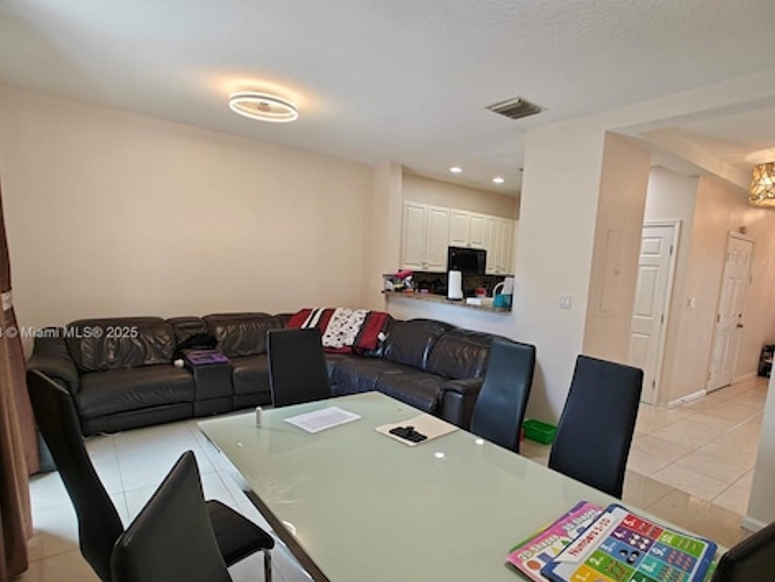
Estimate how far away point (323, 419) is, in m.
2.20
